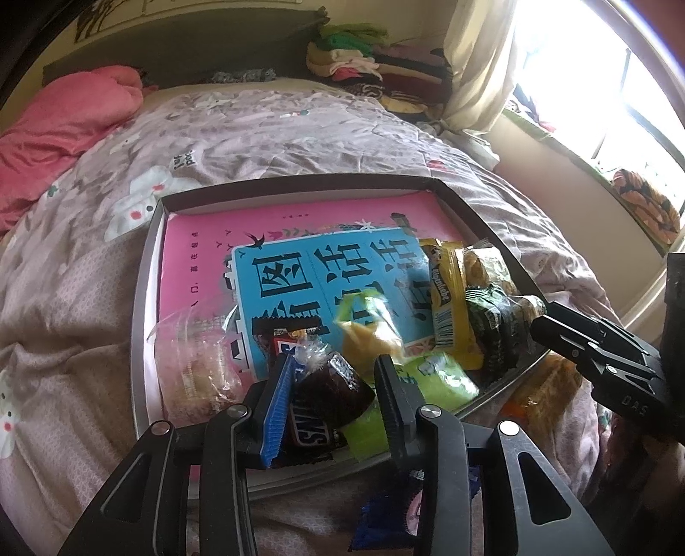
Between the surface at (481, 142) and the surface at (448, 380), the one closer to the camera is the surface at (448, 380).
Looking through the camera, the surface at (124, 220) is about 0.186 m away.
Along the camera's viewing axis, the surface at (342, 481) is 0.107 m out.
The surface at (528, 147) appears at a camera distance of 1.148 m.
In the real scene, the surface at (342, 481) and the surface at (403, 79) are separated by 1.915 m, point to point.
The distance from the camera to the surface at (410, 108) comes out to 1.345 m.
The depth of the surface at (403, 79) is 1.253 m.
